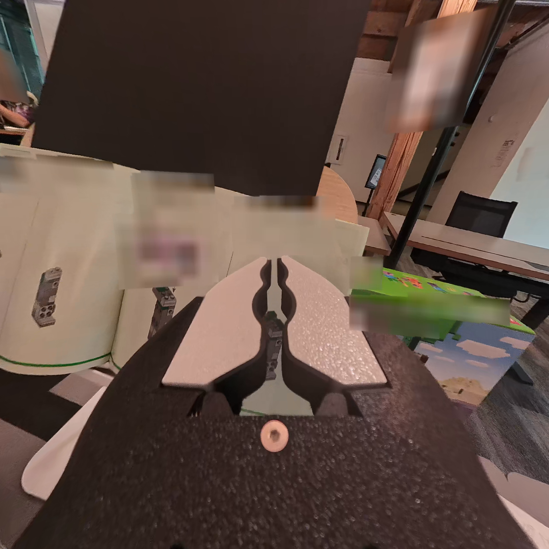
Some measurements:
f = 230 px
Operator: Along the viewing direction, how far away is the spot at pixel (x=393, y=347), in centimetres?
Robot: about 7.4 centimeters
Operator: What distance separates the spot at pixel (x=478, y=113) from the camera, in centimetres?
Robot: about 449.4 centimeters
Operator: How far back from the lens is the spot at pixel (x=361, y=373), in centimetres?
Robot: about 6.6 centimeters
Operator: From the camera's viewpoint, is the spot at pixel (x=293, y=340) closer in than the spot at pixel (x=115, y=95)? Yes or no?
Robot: yes
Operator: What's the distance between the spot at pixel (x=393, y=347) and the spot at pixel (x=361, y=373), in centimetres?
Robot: about 1.6 centimeters
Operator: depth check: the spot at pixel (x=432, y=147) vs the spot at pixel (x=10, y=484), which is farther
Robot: the spot at pixel (x=432, y=147)
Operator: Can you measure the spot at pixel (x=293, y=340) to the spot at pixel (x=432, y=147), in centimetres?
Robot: about 644.9 centimeters
